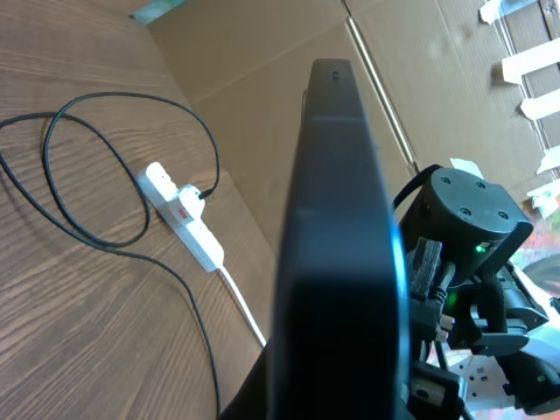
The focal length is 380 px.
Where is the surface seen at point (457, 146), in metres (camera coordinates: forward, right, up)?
(0.916, 0.444, 0.158)

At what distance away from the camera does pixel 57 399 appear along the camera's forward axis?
1.101 ft

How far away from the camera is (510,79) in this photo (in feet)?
2.809

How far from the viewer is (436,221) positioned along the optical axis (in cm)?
20.4

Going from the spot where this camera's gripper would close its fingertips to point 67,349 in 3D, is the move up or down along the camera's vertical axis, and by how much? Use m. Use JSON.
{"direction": "down", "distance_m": 0.097}

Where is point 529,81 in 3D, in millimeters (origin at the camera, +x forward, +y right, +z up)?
(852, 588, 305)

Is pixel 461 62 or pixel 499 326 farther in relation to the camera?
pixel 461 62

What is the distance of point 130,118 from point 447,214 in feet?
2.004

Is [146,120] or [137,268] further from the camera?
[146,120]

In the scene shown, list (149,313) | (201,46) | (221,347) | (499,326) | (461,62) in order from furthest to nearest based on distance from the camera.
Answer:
(201,46)
(461,62)
(221,347)
(149,313)
(499,326)

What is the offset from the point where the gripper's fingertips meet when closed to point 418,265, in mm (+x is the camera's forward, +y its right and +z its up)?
(111, 72, 3)

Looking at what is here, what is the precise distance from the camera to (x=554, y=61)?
83.5cm

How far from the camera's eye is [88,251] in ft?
1.456

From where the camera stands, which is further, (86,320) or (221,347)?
(221,347)

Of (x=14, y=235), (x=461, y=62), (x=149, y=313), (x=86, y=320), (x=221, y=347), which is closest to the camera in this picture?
(x=14, y=235)

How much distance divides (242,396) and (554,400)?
0.469 meters

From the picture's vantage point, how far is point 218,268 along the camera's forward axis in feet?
2.302

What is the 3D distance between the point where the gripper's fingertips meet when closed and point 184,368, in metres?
0.463

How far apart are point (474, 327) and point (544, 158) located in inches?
33.92

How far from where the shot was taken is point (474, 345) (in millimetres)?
252

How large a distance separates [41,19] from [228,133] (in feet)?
1.587

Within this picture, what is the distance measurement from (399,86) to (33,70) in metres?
0.730

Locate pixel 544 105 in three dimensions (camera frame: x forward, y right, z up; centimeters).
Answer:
(86.3, 63.4, 25.1)

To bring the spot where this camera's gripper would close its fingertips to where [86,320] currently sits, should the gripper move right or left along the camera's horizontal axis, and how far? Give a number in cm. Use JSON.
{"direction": "left", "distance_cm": 20.3}

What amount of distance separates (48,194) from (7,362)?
0.185 metres

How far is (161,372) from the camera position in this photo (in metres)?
0.461

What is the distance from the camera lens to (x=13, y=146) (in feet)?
1.372
